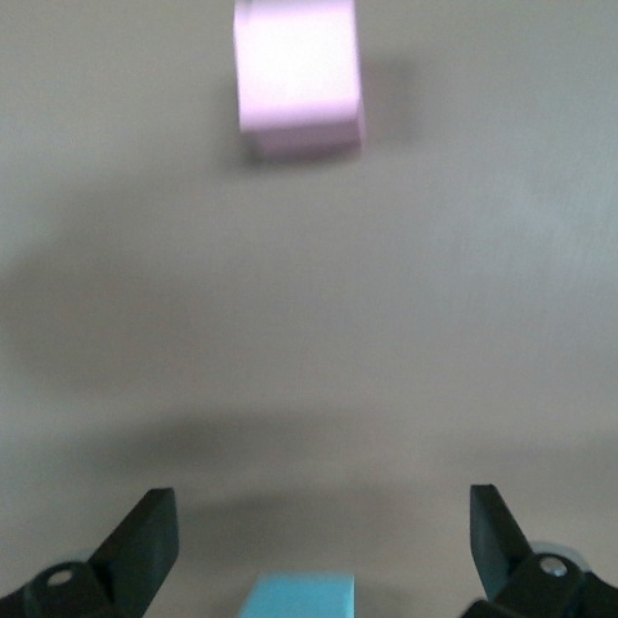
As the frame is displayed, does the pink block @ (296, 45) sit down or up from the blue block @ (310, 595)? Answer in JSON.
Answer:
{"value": "up"}
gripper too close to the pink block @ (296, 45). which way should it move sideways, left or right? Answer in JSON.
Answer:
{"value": "right"}
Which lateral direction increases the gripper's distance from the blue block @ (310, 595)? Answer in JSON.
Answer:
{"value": "right"}
